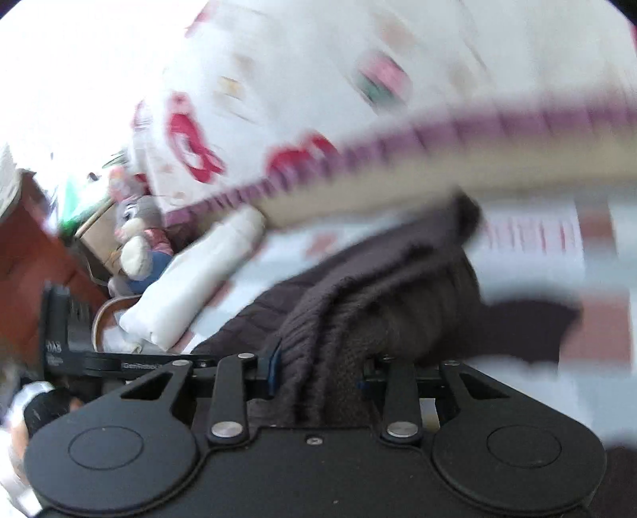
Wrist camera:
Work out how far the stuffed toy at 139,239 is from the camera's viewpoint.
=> 0.764 m
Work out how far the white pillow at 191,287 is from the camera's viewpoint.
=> 0.571 m
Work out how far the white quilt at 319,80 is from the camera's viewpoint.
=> 0.365 m
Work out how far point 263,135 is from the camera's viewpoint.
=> 0.506 m
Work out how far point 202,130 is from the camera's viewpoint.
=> 0.589 m
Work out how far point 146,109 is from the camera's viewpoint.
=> 0.700 m
